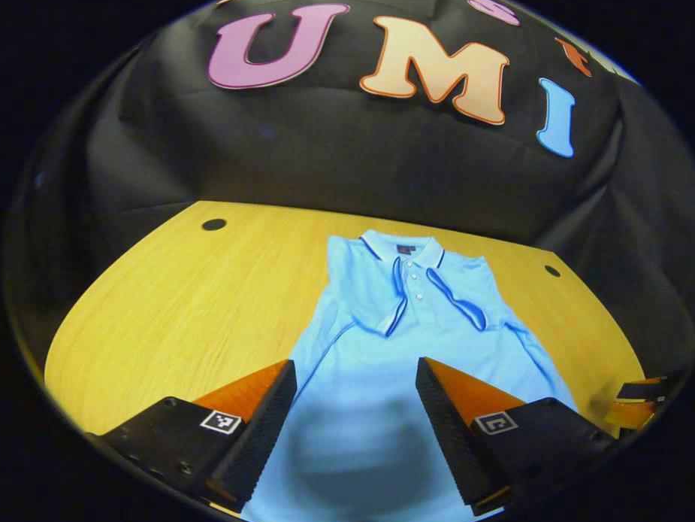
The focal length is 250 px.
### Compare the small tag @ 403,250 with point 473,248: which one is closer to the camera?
small tag @ 403,250

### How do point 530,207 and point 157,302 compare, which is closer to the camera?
point 157,302

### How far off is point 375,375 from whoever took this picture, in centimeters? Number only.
21.3

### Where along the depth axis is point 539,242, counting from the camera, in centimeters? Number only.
58.6

